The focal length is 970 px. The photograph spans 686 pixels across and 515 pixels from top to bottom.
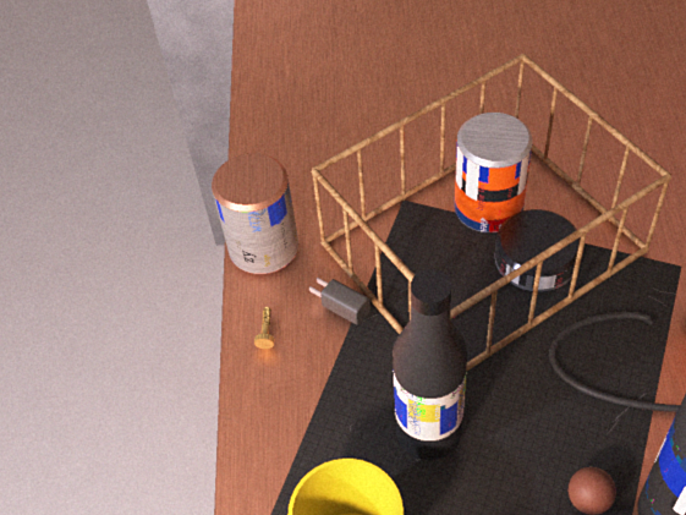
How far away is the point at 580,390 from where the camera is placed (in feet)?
2.94

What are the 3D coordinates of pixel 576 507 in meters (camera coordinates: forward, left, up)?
(0.815, -0.198, -0.211)

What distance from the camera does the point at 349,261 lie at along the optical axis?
3.185 ft

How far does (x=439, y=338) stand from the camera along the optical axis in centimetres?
73.1

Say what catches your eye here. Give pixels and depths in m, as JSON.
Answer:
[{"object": "can", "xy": [256, 212], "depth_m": 0.920}]

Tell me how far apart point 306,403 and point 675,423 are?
347 millimetres

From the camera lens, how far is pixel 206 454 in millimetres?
1735

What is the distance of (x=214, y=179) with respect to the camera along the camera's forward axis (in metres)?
0.94

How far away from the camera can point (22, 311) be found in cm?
194.9

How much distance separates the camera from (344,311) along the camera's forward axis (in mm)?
949

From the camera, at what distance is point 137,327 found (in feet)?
6.26

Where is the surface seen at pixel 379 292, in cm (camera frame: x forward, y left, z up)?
(94.0, -3.6, -3.4)
